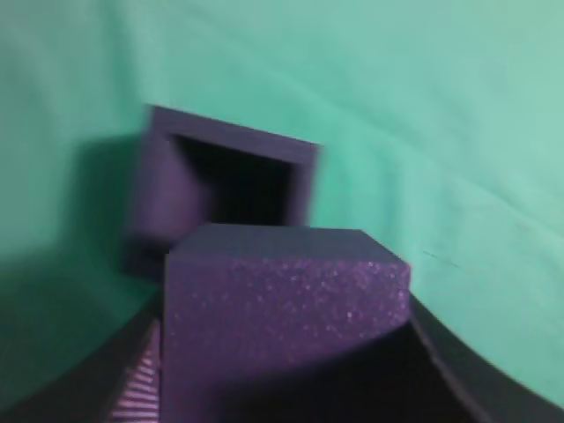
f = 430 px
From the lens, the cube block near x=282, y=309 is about 8.9 centimetres away.
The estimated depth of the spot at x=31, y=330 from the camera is 28.9 centimetres.
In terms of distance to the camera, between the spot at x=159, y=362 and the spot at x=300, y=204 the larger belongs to the spot at x=300, y=204.
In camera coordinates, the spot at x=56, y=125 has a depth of 28.7 centimetres.
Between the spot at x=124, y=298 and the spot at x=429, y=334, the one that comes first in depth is the spot at x=429, y=334.
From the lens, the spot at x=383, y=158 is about 27.5 centimetres away.
